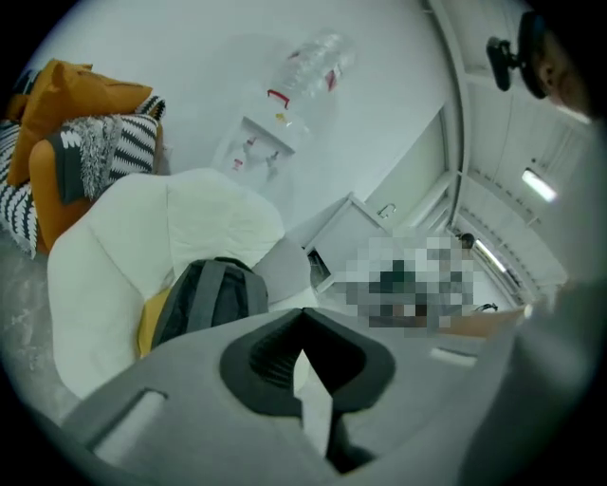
(1) Camera distance of pixel (x=359, y=241) in meters?
Solution: Close to 1.108 meters.
(2) Camera distance of pixel (x=340, y=186) in meters?
Solution: Close to 1.143 meters.
(3) Camera distance of pixel (x=420, y=218) in meters?
Solution: Close to 2.243 meters.
(4) Camera distance of pixel (x=196, y=225) in meters?
Solution: Close to 0.396 meters.
